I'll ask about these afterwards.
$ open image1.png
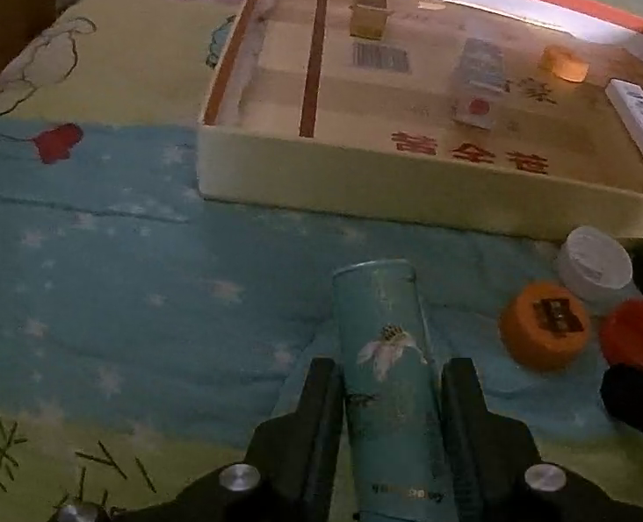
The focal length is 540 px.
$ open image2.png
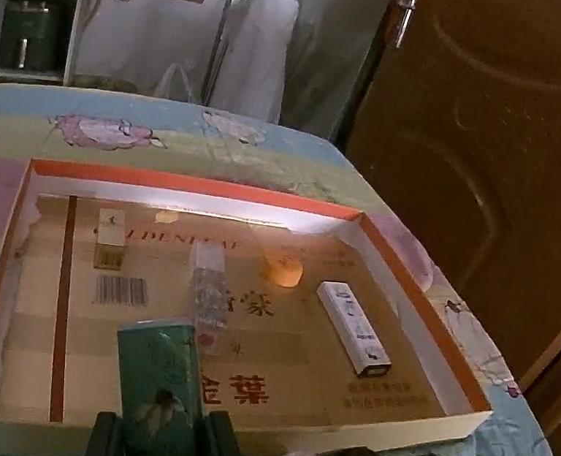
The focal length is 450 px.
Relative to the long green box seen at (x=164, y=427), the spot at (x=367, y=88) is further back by 117.8 centimetres.
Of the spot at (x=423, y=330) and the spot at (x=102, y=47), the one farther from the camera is the spot at (x=102, y=47).
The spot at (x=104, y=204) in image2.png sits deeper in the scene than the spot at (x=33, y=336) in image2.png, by 12.9 centimetres.
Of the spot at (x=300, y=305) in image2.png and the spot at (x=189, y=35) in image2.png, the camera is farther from the spot at (x=189, y=35) in image2.png.
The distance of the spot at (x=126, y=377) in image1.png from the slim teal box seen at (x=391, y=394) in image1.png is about 7.8 centimetres.
